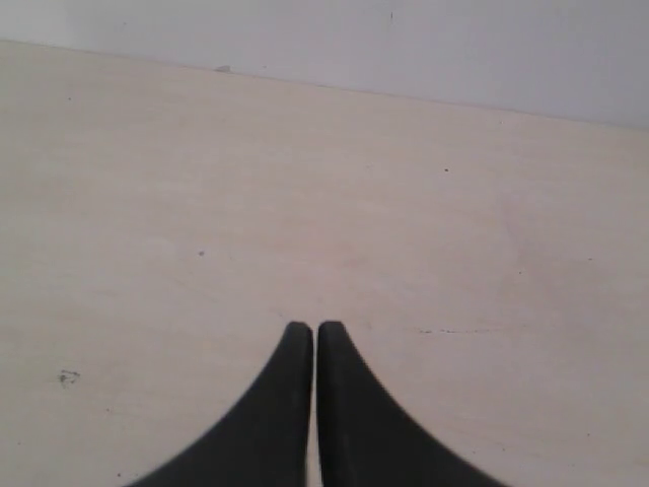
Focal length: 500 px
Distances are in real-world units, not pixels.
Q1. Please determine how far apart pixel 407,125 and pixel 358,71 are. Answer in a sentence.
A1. The segment joining pixel 407,125 and pixel 358,71 has a length of 0.104 meters.

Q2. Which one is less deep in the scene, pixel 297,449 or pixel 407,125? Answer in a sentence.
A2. Weighing pixel 297,449 against pixel 407,125 for camera distance, the nearer is pixel 297,449.

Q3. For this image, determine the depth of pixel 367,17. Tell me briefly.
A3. The z-distance from the camera to pixel 367,17 is 0.592 meters.

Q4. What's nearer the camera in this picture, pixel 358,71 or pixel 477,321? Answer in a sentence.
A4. Of pixel 358,71 and pixel 477,321, the one in front from the camera's view is pixel 477,321.

